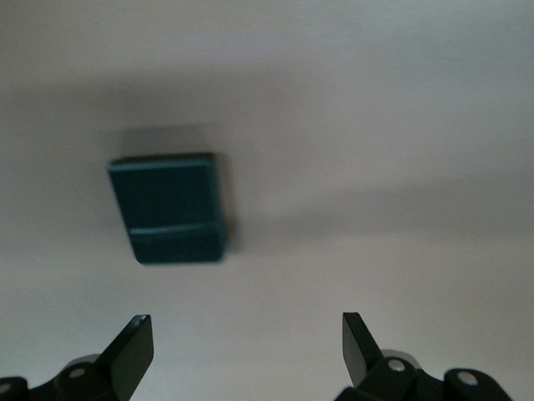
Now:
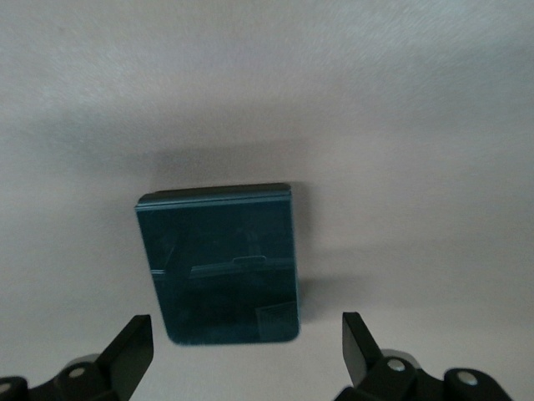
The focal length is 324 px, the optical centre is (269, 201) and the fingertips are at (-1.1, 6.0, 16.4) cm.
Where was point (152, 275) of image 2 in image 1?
[124, 220]
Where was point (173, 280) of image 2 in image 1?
[142, 225]
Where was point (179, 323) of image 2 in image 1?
[146, 253]
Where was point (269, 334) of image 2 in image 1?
[202, 256]
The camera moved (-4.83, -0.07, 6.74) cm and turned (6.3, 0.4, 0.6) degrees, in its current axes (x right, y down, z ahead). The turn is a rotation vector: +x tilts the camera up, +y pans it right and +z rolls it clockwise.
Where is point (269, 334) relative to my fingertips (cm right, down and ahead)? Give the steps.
Same point in image 1: (202, 256)
Lens distortion: small
Corrected for the turn = (202, 256) rotated by (-6.3, -0.4, -0.6) degrees = (199, 294)
Disparity in x = 199 − 269 = -70 px
Pixels from centre = 199 − 269 = -70 px
Depth = (focal length × move right − pixels from centre × move ahead) / disparity = (324 × (-4.83) − (-70) × 6.74) / (-70) = (-1564.92 − (-471.8)) / (-70) = -1093.12 / (-70) = 15.6 cm
Right of the camera = (x − centre x) × depth / focal length = (269 − 269) × 15.6 / 324 = 0.0 cm
Down from the camera = (y − centre y) × depth / focal length = (334 − 201) × 15.6 / 324 = 6.4 cm
Offset = (right, down, depth) − fingertips = (0.0, 6.4, 15.6) − (-1.1, 6.0, 16.4) = (1.1, 0.4, -0.8) cm
Is that point where the fingertips would close? yes
